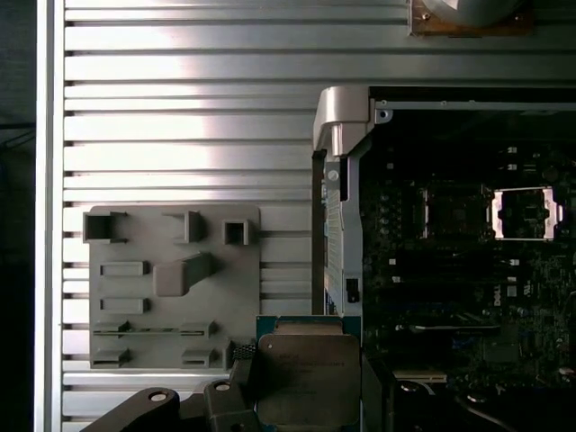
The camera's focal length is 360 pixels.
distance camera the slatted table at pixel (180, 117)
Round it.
46 cm.

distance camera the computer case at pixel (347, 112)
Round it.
29 cm.

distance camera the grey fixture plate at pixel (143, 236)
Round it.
46 cm.

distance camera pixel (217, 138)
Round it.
46 cm.

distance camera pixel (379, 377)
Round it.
12 cm.

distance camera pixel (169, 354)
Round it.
45 cm.

